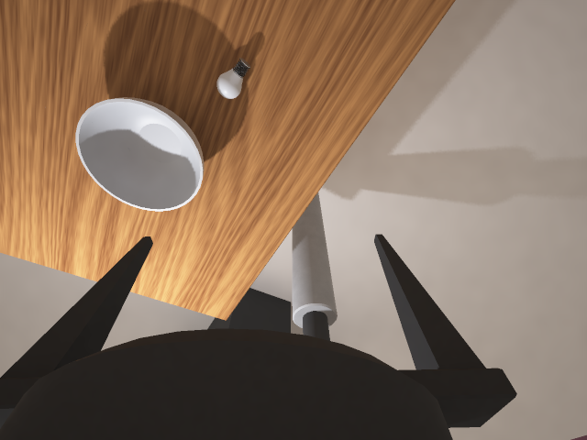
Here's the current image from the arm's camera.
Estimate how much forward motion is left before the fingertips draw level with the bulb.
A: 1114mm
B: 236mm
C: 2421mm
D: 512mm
B
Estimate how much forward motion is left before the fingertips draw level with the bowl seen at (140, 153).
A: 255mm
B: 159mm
A
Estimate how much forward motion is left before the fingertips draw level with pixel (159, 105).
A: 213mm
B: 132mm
A
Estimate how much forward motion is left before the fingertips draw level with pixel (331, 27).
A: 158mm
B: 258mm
B
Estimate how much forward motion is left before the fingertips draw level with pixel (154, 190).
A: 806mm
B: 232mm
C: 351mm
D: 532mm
B
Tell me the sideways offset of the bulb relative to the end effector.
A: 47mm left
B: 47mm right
A
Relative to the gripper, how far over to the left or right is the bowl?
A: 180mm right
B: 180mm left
B
